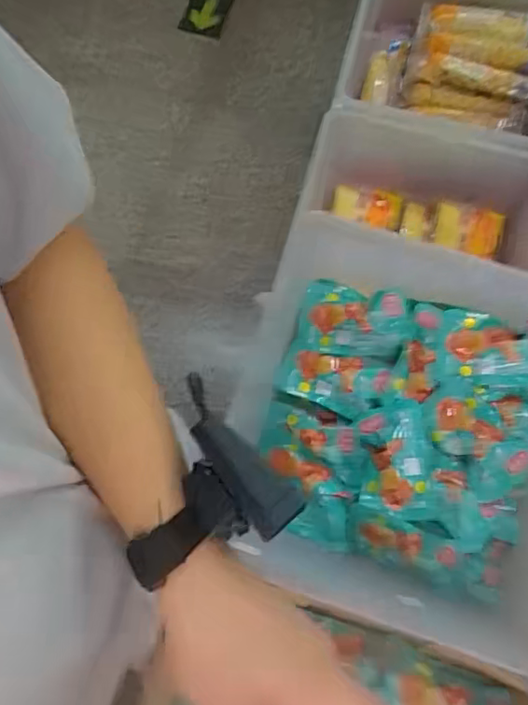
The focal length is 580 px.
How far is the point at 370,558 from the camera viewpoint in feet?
1.806

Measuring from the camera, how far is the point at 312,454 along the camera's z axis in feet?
1.843

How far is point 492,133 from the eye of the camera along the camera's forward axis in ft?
2.335

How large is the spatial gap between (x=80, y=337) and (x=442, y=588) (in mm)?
396

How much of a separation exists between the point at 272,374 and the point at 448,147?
0.395 m

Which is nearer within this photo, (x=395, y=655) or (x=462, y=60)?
(x=395, y=655)

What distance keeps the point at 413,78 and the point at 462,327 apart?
1.513 ft

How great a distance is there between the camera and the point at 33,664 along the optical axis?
28.2cm

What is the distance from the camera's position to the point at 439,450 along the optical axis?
534 mm

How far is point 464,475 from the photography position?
52.3 cm

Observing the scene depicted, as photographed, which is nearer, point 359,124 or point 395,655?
point 395,655

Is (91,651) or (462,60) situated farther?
(462,60)

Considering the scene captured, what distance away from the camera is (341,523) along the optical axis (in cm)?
54.3

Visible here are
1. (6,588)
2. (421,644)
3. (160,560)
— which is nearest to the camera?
(6,588)

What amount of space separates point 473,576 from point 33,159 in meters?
0.469

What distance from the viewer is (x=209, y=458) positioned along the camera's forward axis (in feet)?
1.016

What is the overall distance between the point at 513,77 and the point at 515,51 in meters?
0.045

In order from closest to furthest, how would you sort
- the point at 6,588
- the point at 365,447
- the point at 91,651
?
the point at 6,588, the point at 91,651, the point at 365,447

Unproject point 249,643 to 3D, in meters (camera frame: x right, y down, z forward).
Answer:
(-0.007, 0.145, 0.297)

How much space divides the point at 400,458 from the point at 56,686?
337 millimetres

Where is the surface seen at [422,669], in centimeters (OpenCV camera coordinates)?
(13.3, 26.5, 49.6)

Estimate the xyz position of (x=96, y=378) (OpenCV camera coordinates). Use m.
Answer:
(-0.086, 0.013, 0.304)

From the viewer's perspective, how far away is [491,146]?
71.6 cm
